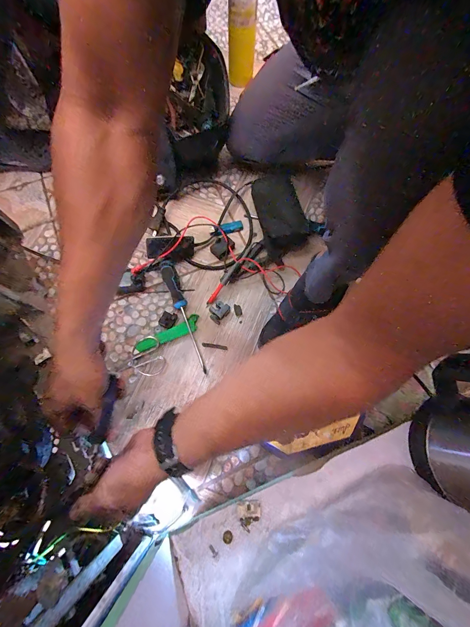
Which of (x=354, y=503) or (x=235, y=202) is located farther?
(x=235, y=202)

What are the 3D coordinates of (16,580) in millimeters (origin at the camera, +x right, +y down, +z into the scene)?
(-253, 309, 320)

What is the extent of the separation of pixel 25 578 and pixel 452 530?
1.564 ft

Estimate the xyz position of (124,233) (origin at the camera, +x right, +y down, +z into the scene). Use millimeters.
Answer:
(-121, -87, 303)

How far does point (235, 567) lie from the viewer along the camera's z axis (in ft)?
1.166

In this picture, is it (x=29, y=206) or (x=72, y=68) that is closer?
(x=72, y=68)

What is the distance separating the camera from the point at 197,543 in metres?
0.363

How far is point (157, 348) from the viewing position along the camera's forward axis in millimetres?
556

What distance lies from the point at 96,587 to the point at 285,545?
22.9 cm

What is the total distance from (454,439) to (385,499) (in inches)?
5.31

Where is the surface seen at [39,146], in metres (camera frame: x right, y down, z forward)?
(-0.500, -0.428, 0.708)

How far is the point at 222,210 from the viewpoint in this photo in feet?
2.245

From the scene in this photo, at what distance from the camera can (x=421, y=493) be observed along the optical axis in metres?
0.311

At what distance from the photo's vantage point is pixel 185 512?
426 millimetres

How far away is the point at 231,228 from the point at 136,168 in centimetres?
38.1

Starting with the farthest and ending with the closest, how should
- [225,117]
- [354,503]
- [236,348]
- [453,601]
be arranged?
[225,117], [236,348], [354,503], [453,601]

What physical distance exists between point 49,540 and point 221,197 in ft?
2.307

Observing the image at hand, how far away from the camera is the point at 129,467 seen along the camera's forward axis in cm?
31.3

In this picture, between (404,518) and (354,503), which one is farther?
(354,503)

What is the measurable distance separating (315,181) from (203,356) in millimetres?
509

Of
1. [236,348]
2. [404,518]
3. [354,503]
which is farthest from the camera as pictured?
[236,348]

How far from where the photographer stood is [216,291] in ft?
1.954

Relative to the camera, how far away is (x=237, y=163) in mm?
691
